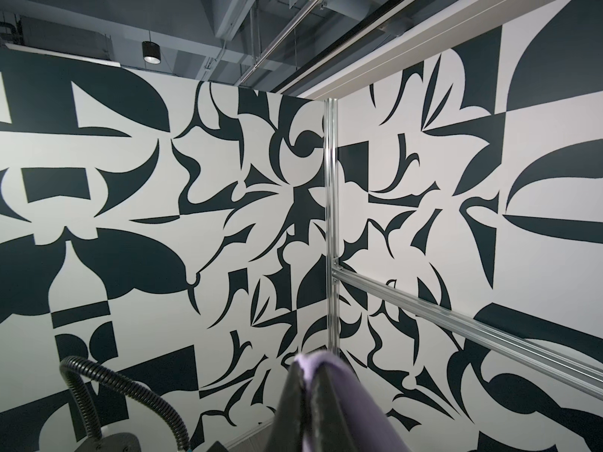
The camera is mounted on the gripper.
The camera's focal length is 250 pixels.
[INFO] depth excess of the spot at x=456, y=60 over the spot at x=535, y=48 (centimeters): 10.3
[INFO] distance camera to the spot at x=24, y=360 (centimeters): 53.6
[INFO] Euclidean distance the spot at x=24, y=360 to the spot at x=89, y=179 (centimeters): 37.6
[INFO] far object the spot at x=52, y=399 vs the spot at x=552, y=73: spot at x=52, y=399
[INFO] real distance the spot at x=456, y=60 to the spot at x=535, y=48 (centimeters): 12.9
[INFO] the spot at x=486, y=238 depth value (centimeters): 48.6
